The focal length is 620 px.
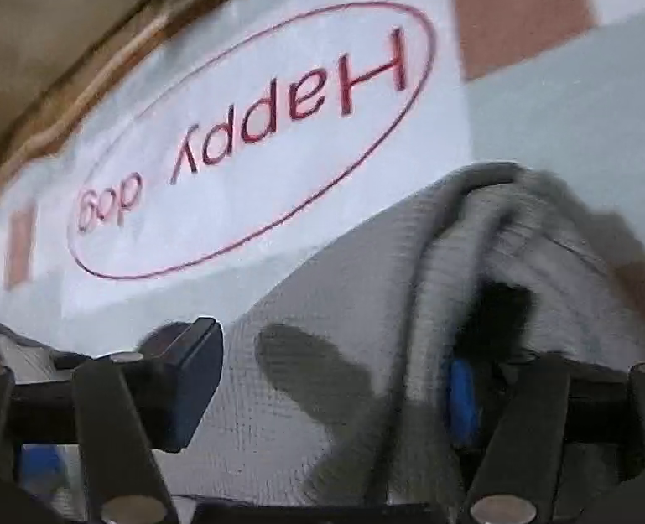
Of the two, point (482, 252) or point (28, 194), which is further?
point (28, 194)

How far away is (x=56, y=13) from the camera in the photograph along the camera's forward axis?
36.1cm

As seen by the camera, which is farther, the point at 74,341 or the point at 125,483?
the point at 74,341

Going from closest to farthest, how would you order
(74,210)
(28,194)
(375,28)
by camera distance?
(375,28), (74,210), (28,194)

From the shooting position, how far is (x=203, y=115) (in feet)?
0.91

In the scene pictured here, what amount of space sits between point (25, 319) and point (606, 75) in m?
0.41

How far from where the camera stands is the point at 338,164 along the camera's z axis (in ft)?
0.68

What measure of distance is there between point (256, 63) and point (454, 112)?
0.363ft

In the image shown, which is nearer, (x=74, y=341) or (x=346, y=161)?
(x=346, y=161)

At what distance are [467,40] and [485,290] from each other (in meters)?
0.09

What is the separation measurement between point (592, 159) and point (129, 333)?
0.738 ft

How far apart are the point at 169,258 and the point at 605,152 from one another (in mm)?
195

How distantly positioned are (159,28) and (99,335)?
0.569 ft

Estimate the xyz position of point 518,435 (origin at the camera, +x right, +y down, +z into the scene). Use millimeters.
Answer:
(25, 22, 75)

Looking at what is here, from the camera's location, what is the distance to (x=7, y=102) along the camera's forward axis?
0.49 metres

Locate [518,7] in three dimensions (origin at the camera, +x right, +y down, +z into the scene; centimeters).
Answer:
(5.6, -7.1, 16.1)

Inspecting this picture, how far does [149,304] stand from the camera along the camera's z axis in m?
0.28

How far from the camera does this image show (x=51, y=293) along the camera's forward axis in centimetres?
38.3

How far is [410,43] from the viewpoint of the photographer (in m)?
0.19

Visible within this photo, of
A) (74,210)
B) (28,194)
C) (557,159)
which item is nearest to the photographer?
(557,159)

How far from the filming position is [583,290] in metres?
0.11

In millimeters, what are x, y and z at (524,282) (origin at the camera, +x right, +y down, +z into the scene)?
(39, 4, 118)

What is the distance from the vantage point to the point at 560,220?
0.12 m
